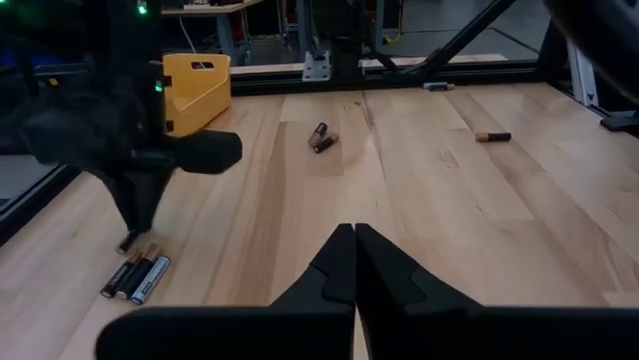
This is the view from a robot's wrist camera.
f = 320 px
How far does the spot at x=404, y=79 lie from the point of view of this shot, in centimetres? Somewhere near 58.6 centimetres.
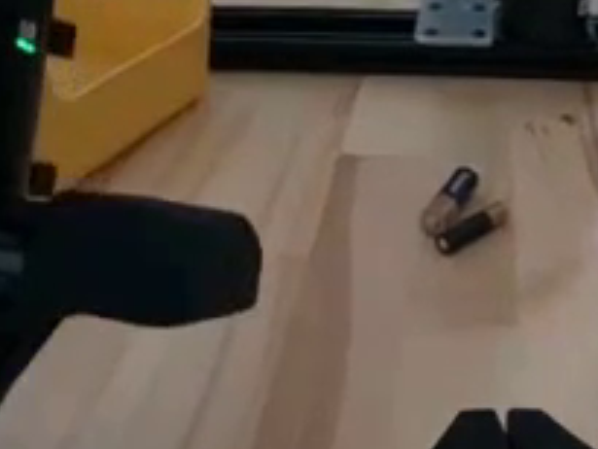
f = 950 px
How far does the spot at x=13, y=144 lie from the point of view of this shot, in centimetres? Somewhere near 26.0 centimetres.
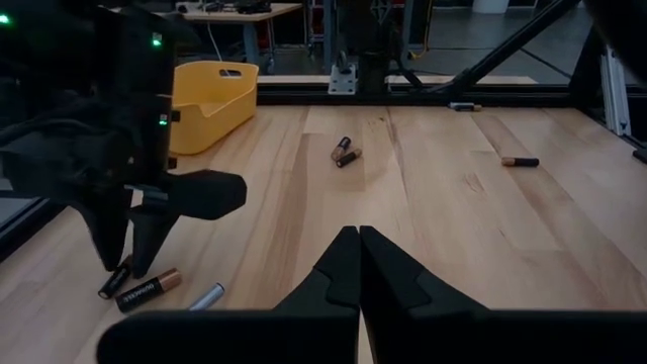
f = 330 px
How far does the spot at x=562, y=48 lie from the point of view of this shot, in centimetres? Somewhere near 337.9 centimetres.
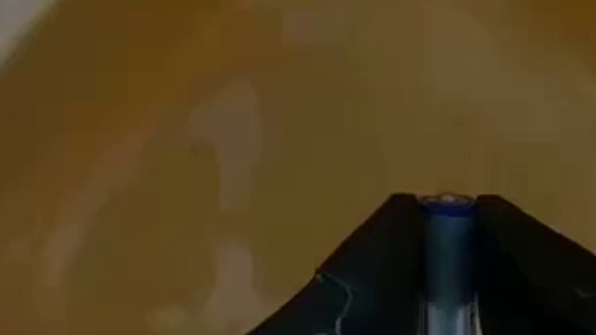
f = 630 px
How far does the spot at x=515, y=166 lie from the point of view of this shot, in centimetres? Somewhere near 13.4 centimetres.
